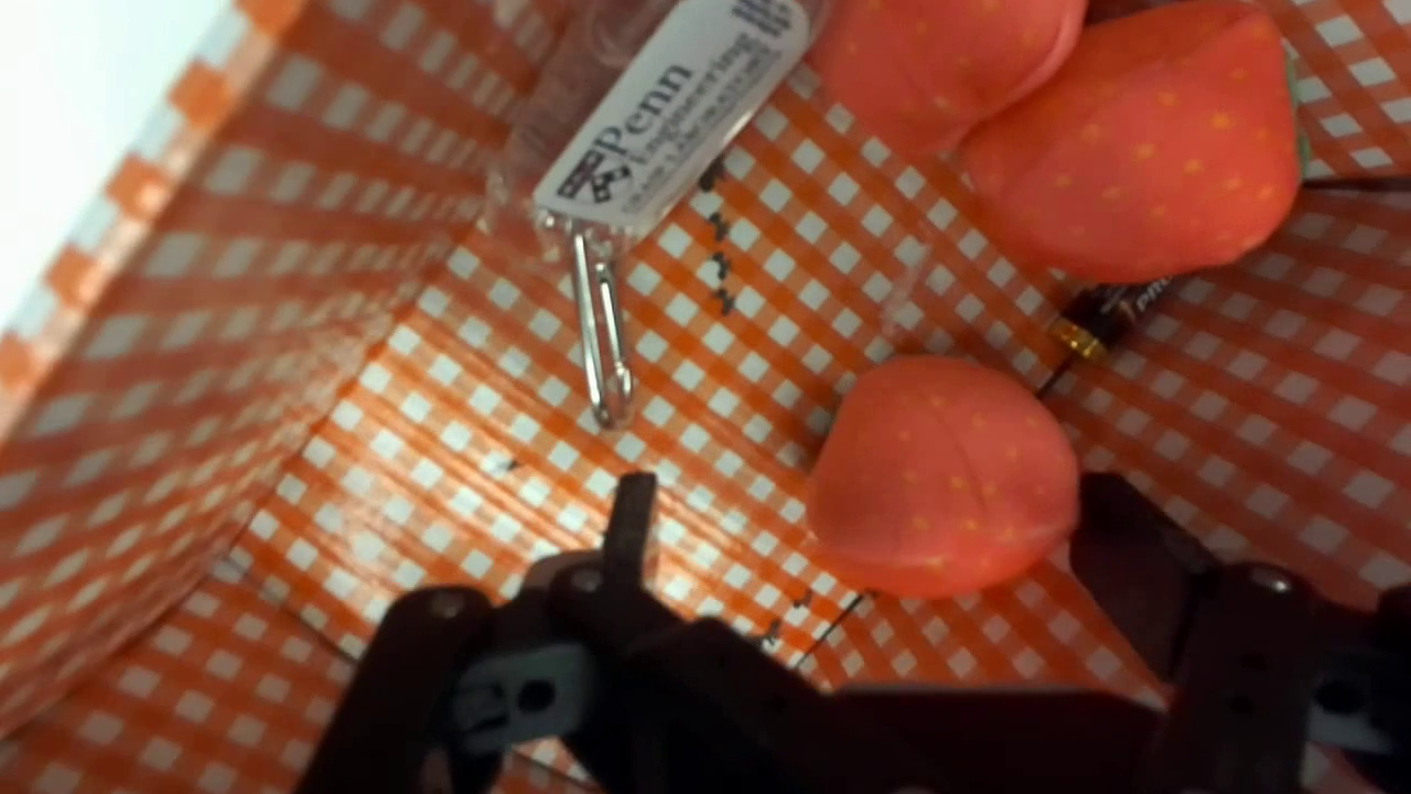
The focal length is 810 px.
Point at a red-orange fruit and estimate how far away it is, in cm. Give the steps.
Position in the image: (943, 480)
Edge pixels: (811, 473), (1078, 480)
Apparent size = √((1078 - 811)² + (480 - 473)²) = 267 px
True size ≈ 4.9 cm
Distance = focal length × true size / apparent size = 810 × 4.9 / 267 = 14.9 cm
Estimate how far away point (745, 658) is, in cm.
9.2
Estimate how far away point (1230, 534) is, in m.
0.15
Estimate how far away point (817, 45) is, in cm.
14.5
